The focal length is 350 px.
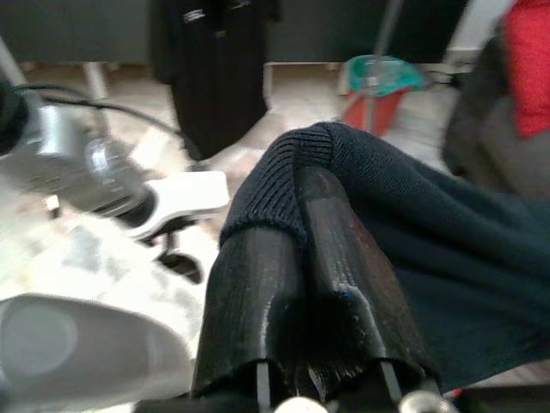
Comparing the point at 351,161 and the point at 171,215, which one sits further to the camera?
the point at 171,215

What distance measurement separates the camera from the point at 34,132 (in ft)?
0.755

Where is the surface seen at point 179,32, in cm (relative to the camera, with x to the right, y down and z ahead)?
(-25.3, -44.6, 90.3)

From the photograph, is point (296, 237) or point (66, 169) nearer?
point (296, 237)

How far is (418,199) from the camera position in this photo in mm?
101

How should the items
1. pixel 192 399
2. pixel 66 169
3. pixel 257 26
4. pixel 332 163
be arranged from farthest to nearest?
1. pixel 257 26
2. pixel 66 169
3. pixel 332 163
4. pixel 192 399

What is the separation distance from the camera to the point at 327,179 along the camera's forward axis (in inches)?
3.31

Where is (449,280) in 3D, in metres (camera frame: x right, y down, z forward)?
(0.057, 0.025, 0.115)

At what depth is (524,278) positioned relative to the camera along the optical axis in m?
0.113

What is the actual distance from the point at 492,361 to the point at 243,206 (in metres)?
0.111

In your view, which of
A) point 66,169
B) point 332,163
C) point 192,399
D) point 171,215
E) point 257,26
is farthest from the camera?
point 257,26

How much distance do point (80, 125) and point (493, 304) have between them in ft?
0.909

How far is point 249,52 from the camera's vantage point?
1.054 meters

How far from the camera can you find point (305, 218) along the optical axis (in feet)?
0.224

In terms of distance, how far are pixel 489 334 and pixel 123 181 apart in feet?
0.872

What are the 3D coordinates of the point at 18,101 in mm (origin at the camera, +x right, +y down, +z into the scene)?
(-166, -66, 223)

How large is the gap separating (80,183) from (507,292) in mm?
270

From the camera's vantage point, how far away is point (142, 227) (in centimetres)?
32.7

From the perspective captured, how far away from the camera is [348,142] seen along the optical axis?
3.84 inches

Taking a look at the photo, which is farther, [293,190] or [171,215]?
[171,215]

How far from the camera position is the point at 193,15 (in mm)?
891

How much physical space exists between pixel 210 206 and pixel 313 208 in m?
0.281

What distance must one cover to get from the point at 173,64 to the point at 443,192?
3.274 feet
